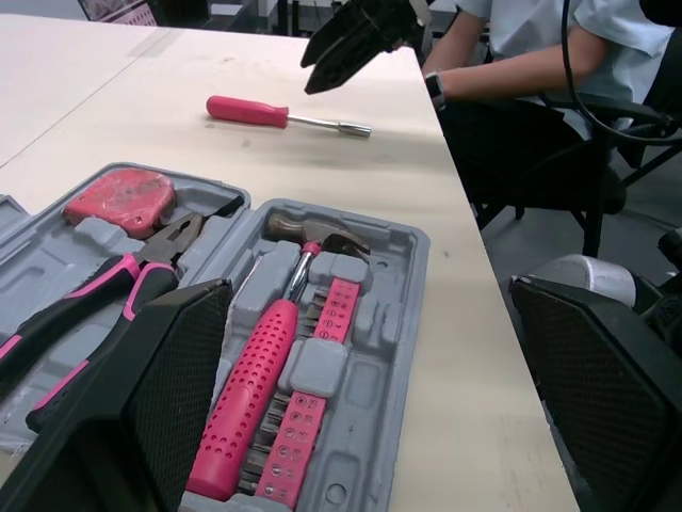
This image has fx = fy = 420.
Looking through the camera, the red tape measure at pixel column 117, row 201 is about 280 millimeters away.
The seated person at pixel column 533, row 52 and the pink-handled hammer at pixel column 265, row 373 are 858 millimeters apart.
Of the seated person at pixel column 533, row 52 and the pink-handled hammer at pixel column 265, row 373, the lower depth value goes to the pink-handled hammer.
